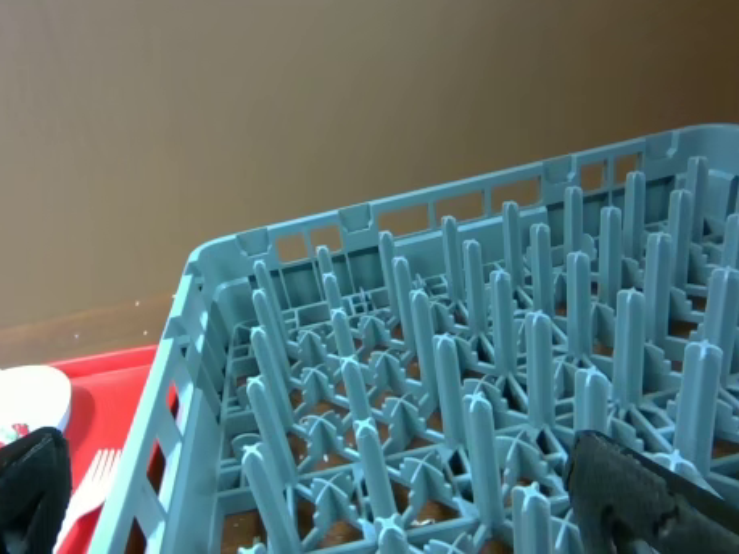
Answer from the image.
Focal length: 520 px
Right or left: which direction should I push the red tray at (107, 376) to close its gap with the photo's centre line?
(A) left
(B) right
(B) right
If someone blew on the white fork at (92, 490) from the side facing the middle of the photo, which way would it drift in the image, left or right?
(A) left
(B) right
(A) left
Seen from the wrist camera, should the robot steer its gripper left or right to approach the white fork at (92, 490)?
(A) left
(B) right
(A) left
